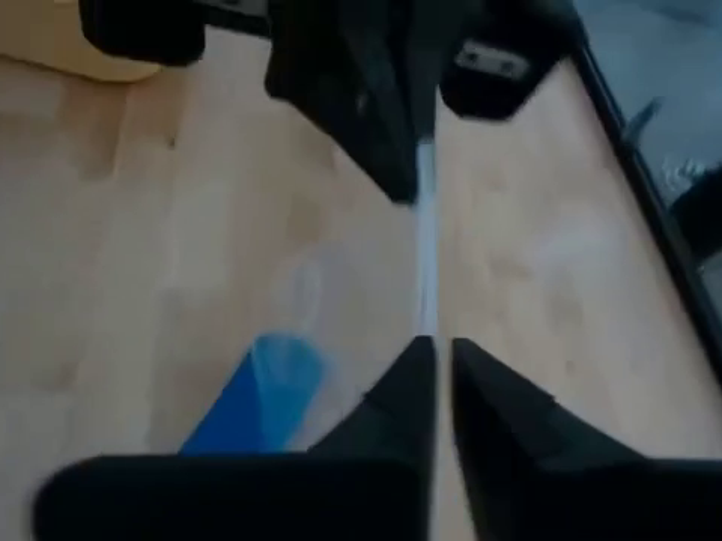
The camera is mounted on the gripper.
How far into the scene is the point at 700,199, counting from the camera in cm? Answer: I'd say 92.6 centimeters.
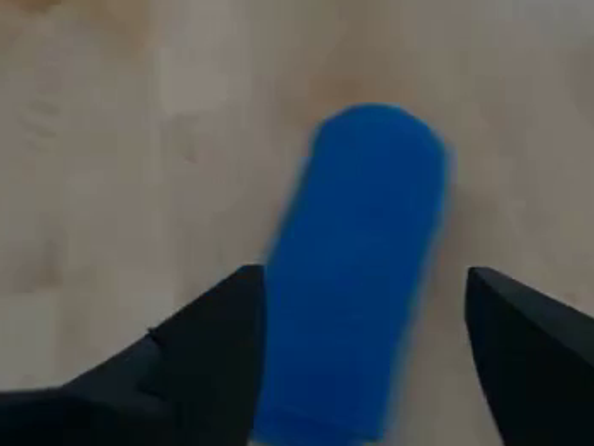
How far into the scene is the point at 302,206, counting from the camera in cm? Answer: I'd say 18.3 centimeters.
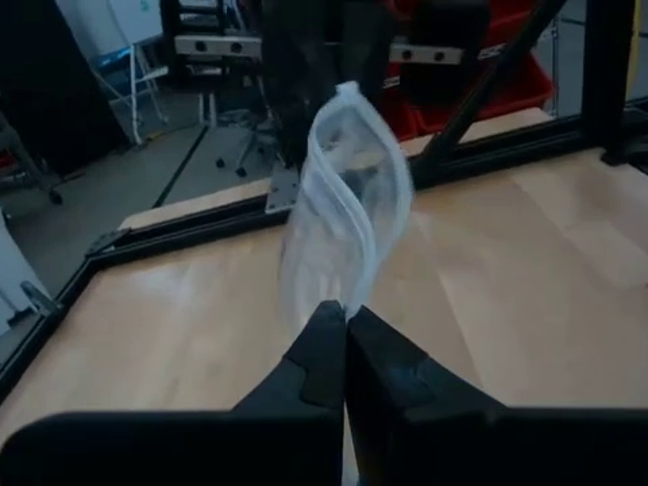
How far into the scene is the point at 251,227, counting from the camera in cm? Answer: I'd say 61.9 centimeters.
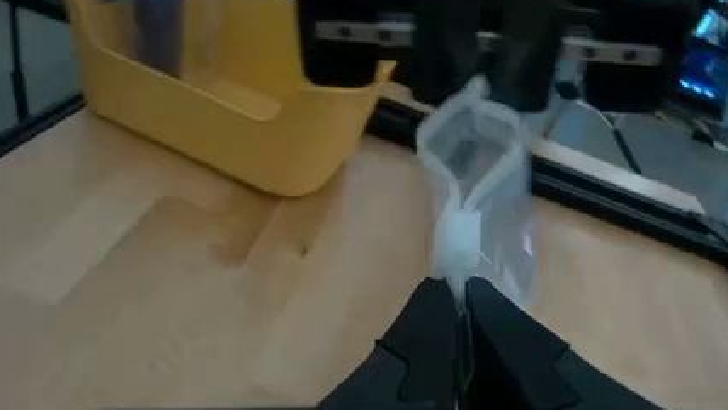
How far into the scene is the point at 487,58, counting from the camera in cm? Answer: I'd say 24.5 centimeters.
